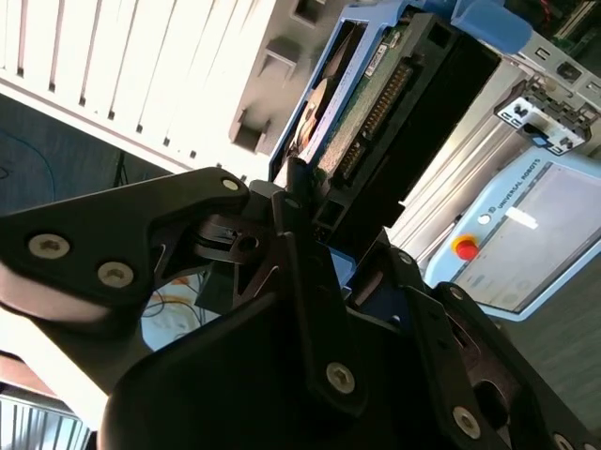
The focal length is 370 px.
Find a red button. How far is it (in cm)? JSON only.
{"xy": [462, 248], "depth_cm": 53.4}
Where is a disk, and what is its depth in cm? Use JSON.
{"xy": [362, 113], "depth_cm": 11.9}
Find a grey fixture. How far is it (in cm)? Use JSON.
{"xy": [281, 56], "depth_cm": 40.7}
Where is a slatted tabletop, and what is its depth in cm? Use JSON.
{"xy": [142, 75], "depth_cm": 47.7}
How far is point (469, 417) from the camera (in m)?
0.072
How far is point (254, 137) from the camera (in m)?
0.493
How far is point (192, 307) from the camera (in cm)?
176.6
